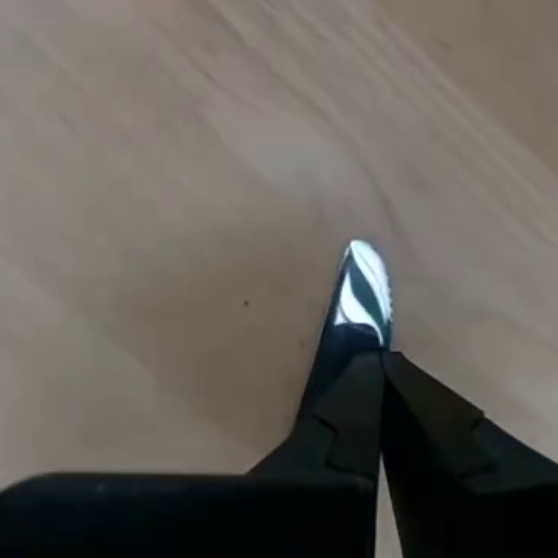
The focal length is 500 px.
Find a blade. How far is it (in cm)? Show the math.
Position in the image: (355, 334)
Endpoints: (322, 327), (389, 345)
Size in the image = √((389 - 322)² + (345 - 327)²) = 69 px
Physical size ≈ 1.6 cm
Depth = focal length · physical size / size in the image = 500 · 1.6 / 69 = 11.6 cm
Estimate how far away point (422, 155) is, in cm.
11.7
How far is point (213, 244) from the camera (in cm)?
11.0
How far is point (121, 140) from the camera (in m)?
0.11
